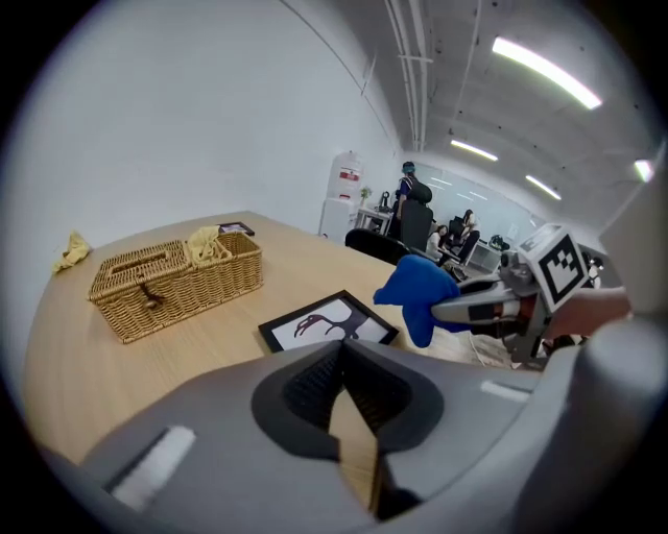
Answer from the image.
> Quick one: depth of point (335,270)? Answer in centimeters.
Roughly 44.6 cm.
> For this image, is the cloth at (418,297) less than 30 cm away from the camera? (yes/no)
yes
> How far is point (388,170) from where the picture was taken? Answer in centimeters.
Estimated at 331.1 cm.
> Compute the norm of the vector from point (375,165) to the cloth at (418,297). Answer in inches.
I get 119.9 in.
